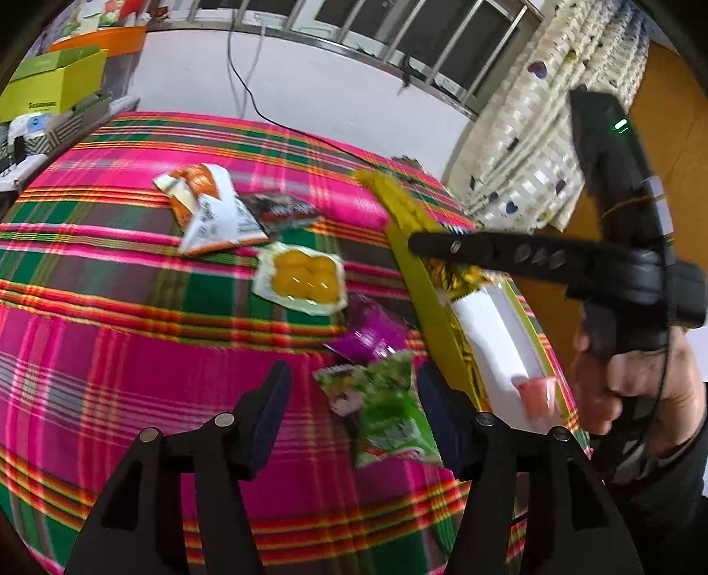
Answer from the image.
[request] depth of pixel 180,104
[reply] around 49.1 cm
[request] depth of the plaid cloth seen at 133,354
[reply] around 12.5 cm
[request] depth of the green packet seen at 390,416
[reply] around 12.9 cm
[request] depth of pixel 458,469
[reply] around 6.4 cm
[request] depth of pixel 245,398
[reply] around 8.6 cm
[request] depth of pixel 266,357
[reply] around 16.7 cm
